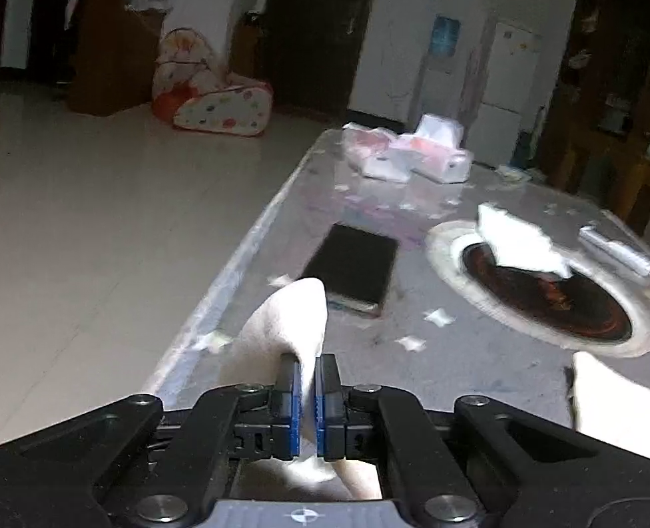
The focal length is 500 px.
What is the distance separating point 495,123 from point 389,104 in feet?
3.586

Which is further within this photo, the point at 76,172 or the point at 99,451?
the point at 76,172

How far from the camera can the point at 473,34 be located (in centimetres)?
439.2

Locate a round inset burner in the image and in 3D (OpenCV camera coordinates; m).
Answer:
[544, 296], at (0.256, 0.039, 0.538)

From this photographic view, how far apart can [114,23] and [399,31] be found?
2.733 metres

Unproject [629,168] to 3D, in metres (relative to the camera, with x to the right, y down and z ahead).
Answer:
(1.437, -0.432, 1.982)

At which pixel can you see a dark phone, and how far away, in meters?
(357,267), 0.470 meters

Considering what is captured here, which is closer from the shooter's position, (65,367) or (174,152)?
(65,367)

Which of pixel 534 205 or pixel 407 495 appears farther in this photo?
pixel 534 205

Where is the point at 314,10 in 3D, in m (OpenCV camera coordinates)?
(-0.087, -2.501, 4.460)

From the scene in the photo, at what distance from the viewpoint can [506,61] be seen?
13.497 ft

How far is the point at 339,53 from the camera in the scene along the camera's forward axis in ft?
15.184

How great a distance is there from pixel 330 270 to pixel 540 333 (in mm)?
216

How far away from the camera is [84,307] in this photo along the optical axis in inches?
53.89

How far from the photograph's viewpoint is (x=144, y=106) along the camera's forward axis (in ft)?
12.390

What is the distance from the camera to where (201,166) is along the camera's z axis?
271.0 centimetres

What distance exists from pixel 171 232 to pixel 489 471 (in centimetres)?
197.1

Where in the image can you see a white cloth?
(521, 240)

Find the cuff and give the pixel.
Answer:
[286,317]

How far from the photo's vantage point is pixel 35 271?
57.15 inches

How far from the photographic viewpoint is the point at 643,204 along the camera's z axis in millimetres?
2777
